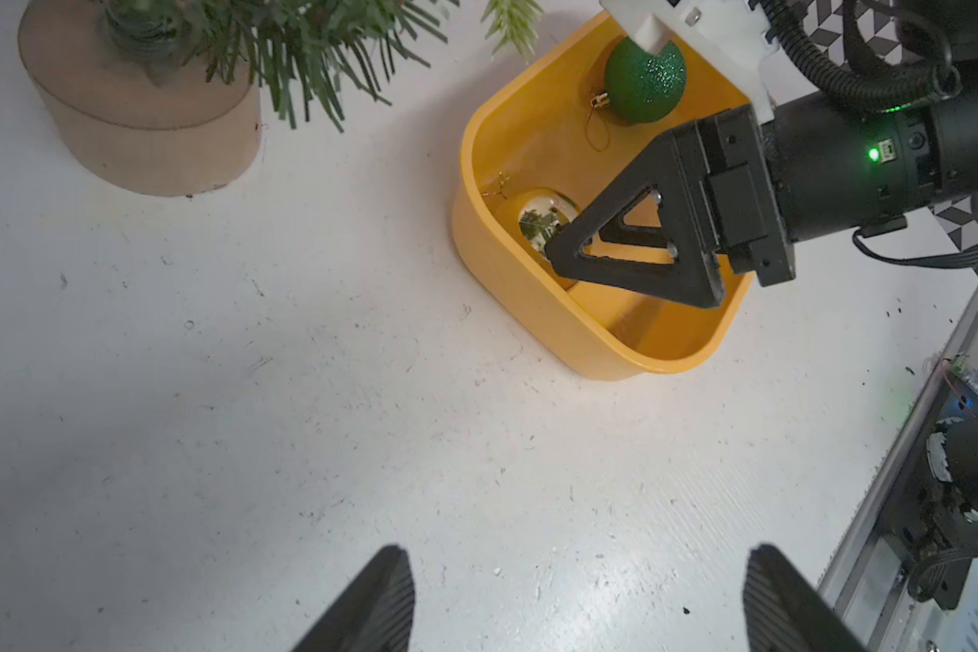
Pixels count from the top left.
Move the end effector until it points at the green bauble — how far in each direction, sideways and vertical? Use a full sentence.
The alignment correction needed for the green bauble in the gripper frame is 6.8 cm right and 2.5 cm up.
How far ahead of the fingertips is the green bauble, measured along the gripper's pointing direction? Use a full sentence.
The fingertips would draw even with the green bauble after a forward move of 31.7 cm.
